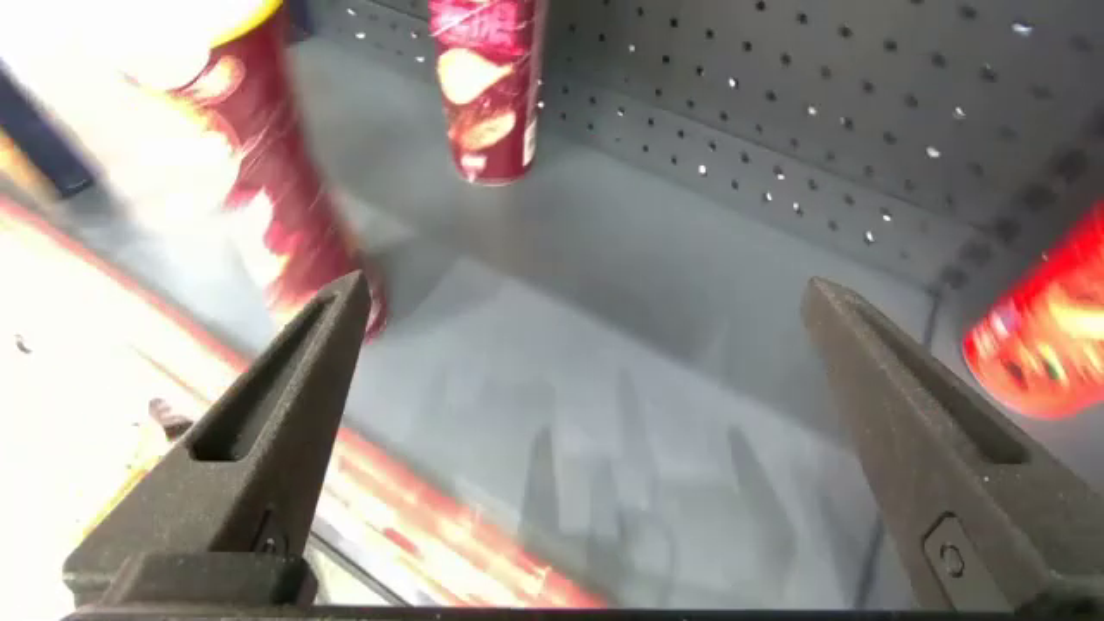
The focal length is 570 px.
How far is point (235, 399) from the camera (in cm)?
8.5
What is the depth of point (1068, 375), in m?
0.312
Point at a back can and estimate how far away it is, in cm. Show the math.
Location: (487, 87)
Opposite edges: (442, 93), (539, 93)
Span in pixels = 539 − 442 = 97 px
Actual span ≈ 6.8 cm
Depth = focal length × actual span ÷ span in pixels = 570 × 6.8 ÷ 97 = 40.0 cm
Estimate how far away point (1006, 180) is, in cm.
32.4
